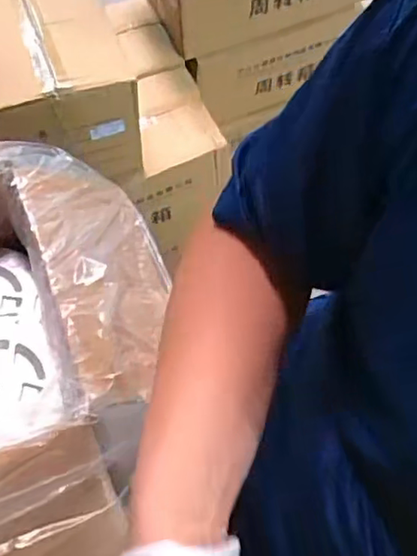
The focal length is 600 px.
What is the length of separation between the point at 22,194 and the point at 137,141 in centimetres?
53.1

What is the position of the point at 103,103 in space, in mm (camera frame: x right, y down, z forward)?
(-168, -279, 926)

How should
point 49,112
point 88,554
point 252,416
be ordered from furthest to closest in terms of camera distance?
point 49,112, point 88,554, point 252,416

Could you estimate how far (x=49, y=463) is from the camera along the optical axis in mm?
424

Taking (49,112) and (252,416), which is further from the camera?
(49,112)

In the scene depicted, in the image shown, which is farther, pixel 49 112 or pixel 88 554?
pixel 49 112

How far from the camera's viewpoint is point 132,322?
0.51m

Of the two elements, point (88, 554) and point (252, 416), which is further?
point (88, 554)

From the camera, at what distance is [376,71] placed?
0.25m

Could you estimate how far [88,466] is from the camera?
0.43m

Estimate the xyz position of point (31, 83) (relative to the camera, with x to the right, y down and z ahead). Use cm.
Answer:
(-38.6, -42.6, 125.6)

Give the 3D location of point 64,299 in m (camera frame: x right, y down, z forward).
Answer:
(-0.114, 0.015, 0.470)

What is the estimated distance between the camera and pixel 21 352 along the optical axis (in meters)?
0.52

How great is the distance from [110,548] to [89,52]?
938 millimetres

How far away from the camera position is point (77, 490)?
1.412ft

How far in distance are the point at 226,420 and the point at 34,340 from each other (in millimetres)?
237

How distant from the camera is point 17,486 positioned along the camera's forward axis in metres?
0.42

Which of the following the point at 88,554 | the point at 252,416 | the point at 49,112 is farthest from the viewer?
the point at 49,112

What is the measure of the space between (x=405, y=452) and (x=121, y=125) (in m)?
0.78

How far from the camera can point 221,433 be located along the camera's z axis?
0.36 meters

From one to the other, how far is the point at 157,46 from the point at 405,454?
1.08 m

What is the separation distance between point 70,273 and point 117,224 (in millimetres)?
101

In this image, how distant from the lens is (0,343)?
524mm
